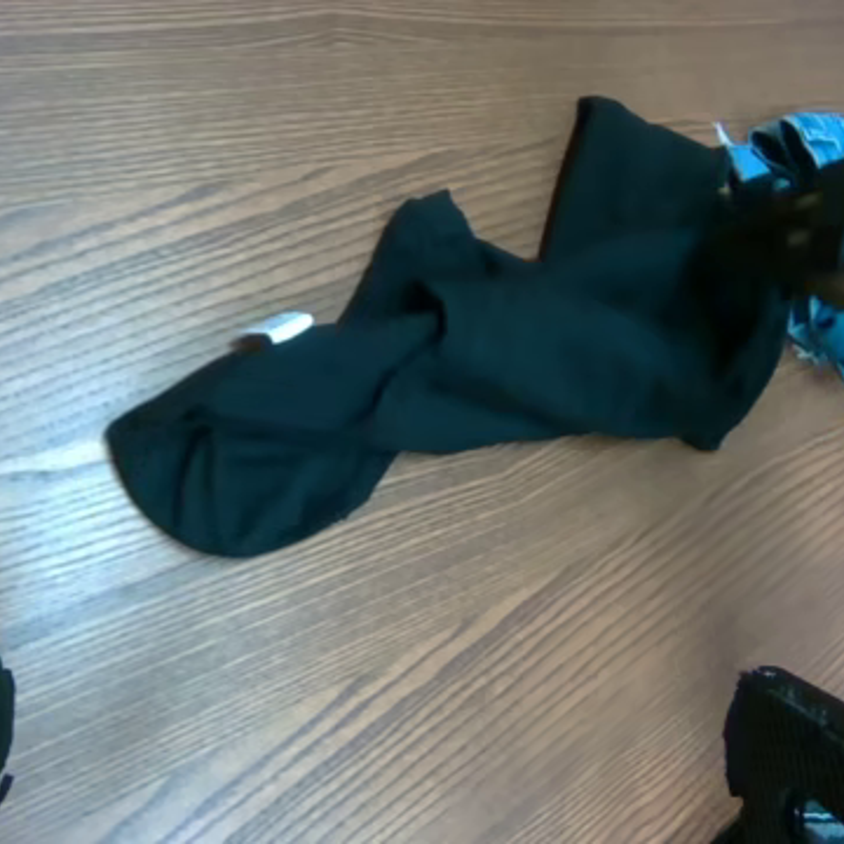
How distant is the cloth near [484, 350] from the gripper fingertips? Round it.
Estimated at 36 cm.
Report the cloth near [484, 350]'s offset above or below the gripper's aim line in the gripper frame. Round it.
It's 8 cm down in the gripper's frame.
